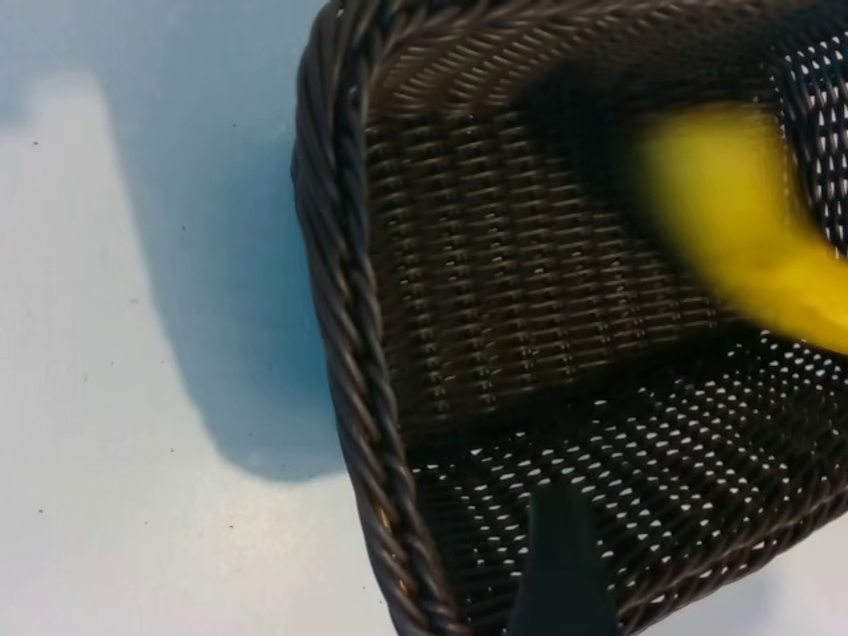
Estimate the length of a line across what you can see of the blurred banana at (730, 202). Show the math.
Physical span ≈ 9.4 cm
Edge pixels: (684, 112), (801, 340)
Span in the image = sqrt((801 - 684)^2 + (340 - 112)^2) = 256 px
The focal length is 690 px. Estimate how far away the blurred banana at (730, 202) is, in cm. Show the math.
Depth = focal length * physical span / span in the image = 690 * 9.4 / 256 = 25.3 cm
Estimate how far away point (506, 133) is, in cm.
21.9
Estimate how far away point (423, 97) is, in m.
0.200
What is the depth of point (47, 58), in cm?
17.7
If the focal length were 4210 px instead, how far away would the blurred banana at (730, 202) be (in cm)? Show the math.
Depth = focal length * physical span / span in the image = 4210 * 9.4 / 256 = 154.6 cm
